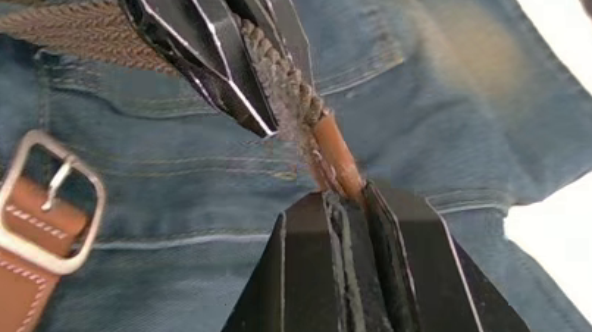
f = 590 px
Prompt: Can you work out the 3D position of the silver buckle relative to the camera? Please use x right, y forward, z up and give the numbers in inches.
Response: (-4.1, 7.5, -1.0)

